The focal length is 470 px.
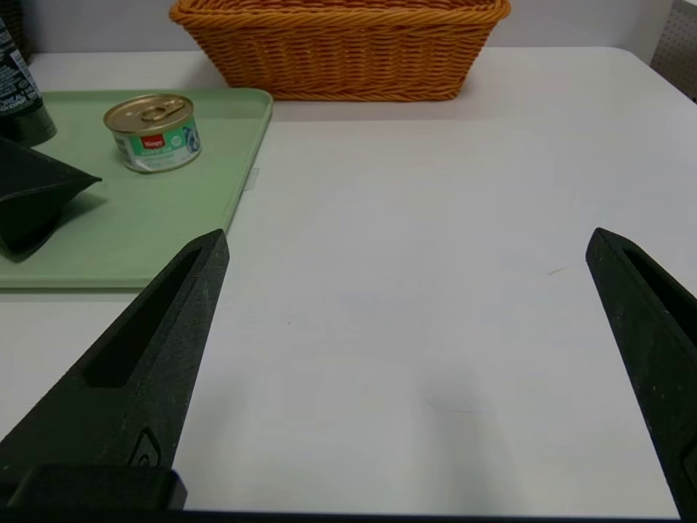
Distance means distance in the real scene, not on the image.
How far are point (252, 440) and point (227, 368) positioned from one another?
0.041 m

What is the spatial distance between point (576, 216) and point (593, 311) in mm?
87

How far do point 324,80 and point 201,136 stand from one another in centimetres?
12.6

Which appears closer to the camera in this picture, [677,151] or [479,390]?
[479,390]

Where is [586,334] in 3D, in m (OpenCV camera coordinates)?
(0.120, 0.037, 0.233)

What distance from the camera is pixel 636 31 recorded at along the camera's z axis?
55.1 cm

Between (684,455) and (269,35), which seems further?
(269,35)

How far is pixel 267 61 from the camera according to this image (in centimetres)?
42.8

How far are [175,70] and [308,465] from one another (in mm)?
491

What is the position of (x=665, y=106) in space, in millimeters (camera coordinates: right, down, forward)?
(300, -147, 432)

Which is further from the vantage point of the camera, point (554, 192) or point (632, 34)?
point (632, 34)

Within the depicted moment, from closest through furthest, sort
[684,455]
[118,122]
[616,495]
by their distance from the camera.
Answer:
[684,455], [616,495], [118,122]

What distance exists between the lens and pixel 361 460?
189 mm

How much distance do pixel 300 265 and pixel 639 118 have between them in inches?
13.68

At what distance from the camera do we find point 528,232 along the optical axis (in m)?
0.297

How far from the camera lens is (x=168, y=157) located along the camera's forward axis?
0.357m

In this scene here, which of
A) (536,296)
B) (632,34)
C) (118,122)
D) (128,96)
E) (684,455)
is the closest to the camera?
(684,455)

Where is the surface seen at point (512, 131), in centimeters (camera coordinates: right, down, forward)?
(14.2, -11.3, 40.3)

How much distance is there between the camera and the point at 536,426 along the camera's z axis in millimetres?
197

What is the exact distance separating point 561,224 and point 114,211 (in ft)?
0.984

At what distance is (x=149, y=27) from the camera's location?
58.3 centimetres

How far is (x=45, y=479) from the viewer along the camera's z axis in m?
0.058

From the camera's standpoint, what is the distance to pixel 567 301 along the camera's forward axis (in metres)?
0.250
